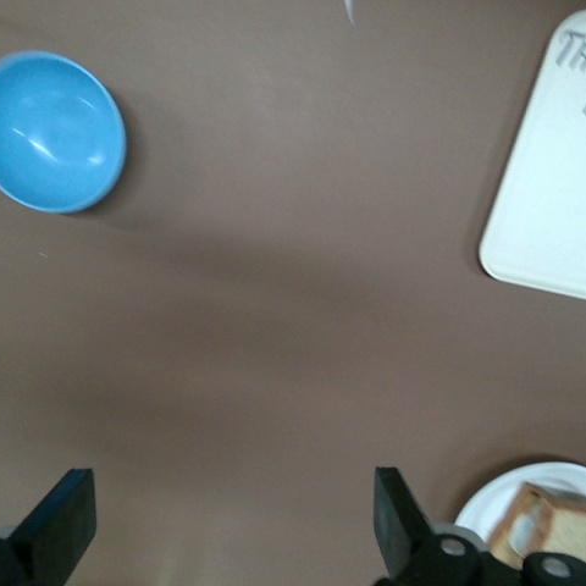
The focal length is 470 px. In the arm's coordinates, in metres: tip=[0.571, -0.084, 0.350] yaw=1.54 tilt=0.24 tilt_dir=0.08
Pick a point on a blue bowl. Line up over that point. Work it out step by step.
Blue bowl: at (47, 137)
Where the gripper would land: (247, 250)
Offset right in the image ≈ -0.189 m
Offset up in the image ≈ 0.117 m
Image right, in the arm's axes = (cos(yaw), sin(yaw)) = (cos(1.54), sin(1.54)) = (0.031, 1.000)
Image up, in the arm's axes = (-sin(yaw), cos(yaw)) = (-1.000, 0.031)
Move = offset right · image right + offset up · image up = -0.189 · (0.031, 1.000) + 0.117 · (-1.000, 0.031) = (-0.123, -0.185) m
New position = tip + move = (0.571, -0.084) + (-0.123, -0.185) = (0.448, -0.269) m
Distance to move = √((-0.123)² + (-0.185)²) = 0.222 m
Lined up before the move (within 0.02 m)? 0.222 ≥ 0.02, so no
